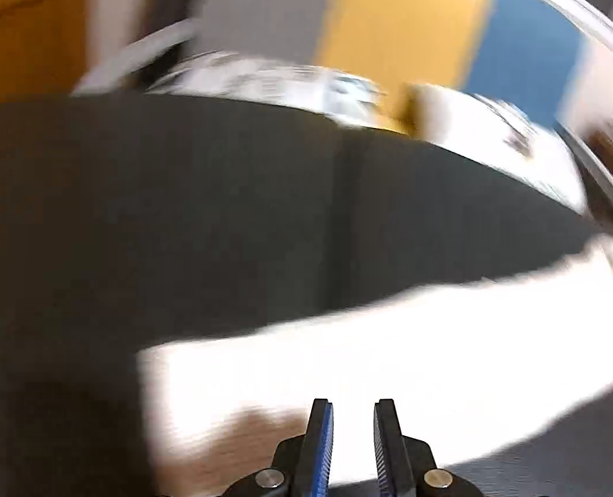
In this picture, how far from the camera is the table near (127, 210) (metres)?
0.267 m
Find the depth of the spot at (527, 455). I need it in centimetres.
16.3 cm
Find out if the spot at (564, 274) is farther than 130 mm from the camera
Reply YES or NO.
YES
